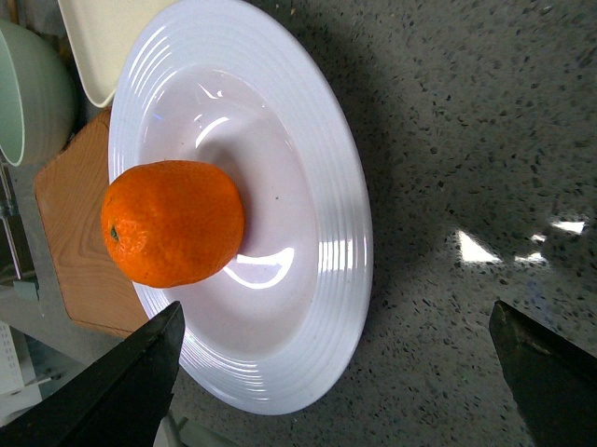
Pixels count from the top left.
The plate @ (220, 88) is the target. Which way does the wooden board @ (100, 300) have to move in the image to reach it, right or left?
Right.
depth check: moving the orange @ (173, 216) to the wooden board @ (100, 300), does it go closer to the camera or farther from it?
Farther.
Judging by the image, which way, down or up, should the orange @ (173, 216) go to reach the wooden board @ (100, 300)?
Down.
